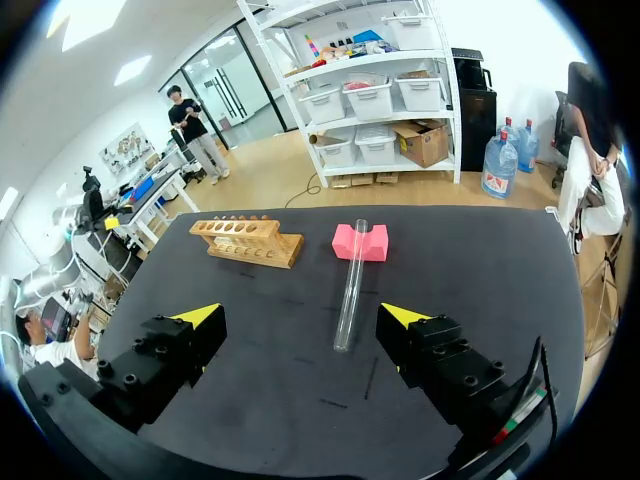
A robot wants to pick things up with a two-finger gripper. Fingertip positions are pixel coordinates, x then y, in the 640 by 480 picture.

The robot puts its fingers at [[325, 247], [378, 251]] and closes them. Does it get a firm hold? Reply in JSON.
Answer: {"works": false, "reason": "finger_hits_object"}

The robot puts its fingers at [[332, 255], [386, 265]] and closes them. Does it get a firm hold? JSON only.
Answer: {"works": true}

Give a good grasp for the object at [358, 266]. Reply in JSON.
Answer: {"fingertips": [[332, 257], [387, 263]]}

